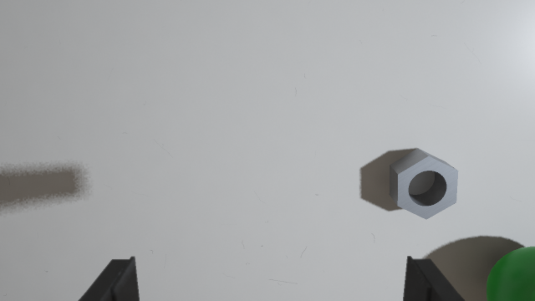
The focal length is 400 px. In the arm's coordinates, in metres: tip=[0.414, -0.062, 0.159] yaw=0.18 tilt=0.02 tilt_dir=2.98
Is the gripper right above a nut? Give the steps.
Nut: pixel (430, 198)
Where the gripper would land: (273, 154)
Error right in the image ≈ 0.089 m
Error up in the image ≈ -0.023 m
Image right, in the arm's axes = (cos(yaw), sin(yaw)) = (cos(0.18), sin(0.18)) = (0.984, 0.179)
Image up, in the arm's axes = (-sin(yaw), cos(yaw)) = (-0.179, 0.984)
Move = error right × image right + error up × image up = 0.089 × (0.984, 0.179) + (-0.023) × (-0.179, 0.984) = (0.092, -0.007) m
New position = tip + move = (0.414, -0.062) + (0.092, -0.007) = (0.506, -0.069) m
Length of the move = √(0.092² + (-0.007)²) = 0.092 m
Lined up (within 0.02 m)? 0.092 ≥ 0.02, so no
